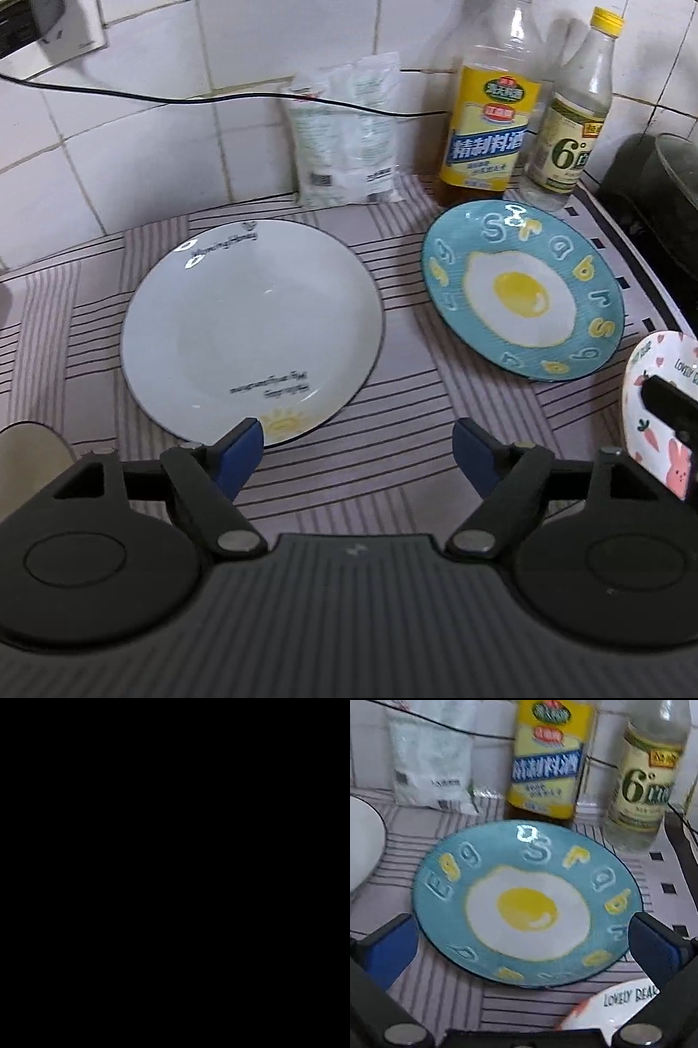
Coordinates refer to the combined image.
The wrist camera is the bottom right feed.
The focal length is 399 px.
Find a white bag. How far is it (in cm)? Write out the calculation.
Pixel: (435, 746)
Endpoints: (390, 744), (472, 746)
Apparent size = sqrt((472 - 390)^2 + (746 - 744)^2) = 82 px
Real size: about 9.1 cm
Depth = focal length * real size / apparent size = 399 * 9.1 / 82 = 44.3 cm
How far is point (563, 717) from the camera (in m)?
0.361
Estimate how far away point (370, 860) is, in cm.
34.6
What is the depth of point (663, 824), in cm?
49.2
